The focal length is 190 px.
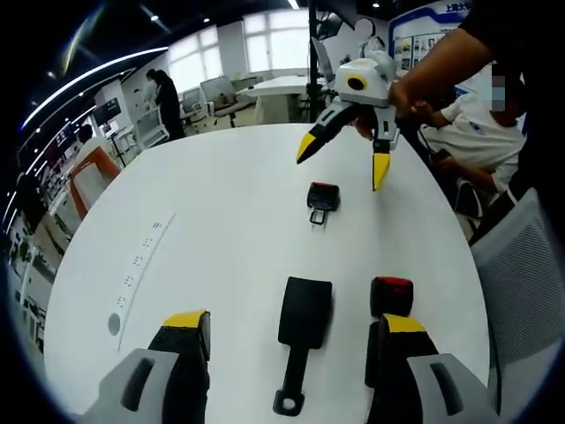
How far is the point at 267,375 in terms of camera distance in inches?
5.94

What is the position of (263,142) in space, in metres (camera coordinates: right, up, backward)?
(-0.076, 0.239, -0.489)

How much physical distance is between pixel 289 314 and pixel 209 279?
12.2 centimetres

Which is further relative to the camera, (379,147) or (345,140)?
(345,140)

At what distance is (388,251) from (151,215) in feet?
1.480

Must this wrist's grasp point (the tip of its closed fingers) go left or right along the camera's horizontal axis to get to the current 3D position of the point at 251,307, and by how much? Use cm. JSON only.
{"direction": "left", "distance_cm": 5.0}

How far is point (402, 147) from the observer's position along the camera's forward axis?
466 millimetres

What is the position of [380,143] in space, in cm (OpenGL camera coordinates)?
(11.7, 10.9, -20.8)

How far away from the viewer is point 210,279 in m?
0.229

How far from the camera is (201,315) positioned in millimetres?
89

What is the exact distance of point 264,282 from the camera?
226 mm

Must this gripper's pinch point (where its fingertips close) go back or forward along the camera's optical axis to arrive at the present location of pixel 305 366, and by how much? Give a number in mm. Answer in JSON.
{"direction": "forward", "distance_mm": 39}

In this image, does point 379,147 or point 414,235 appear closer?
point 379,147

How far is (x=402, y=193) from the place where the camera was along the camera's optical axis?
0.325 metres

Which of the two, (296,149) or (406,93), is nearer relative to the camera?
(406,93)

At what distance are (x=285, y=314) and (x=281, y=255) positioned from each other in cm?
9.2

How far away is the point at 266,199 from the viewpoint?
326 millimetres

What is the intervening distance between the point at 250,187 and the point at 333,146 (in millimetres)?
257

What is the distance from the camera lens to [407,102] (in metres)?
0.206

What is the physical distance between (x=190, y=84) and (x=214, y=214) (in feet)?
15.161

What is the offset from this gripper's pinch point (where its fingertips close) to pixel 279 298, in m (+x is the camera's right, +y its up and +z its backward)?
(-0.017, -0.026, -0.096)

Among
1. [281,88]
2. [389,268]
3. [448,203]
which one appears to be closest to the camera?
[389,268]

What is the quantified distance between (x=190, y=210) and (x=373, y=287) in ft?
1.081

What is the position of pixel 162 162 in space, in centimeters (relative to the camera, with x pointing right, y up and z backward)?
(-41.9, 21.1, -48.4)

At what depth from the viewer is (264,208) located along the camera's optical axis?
312 mm

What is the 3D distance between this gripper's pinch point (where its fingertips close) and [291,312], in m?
0.065

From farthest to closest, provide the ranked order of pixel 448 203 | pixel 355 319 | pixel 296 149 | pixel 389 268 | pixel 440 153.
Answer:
pixel 440 153 > pixel 296 149 > pixel 448 203 > pixel 389 268 > pixel 355 319
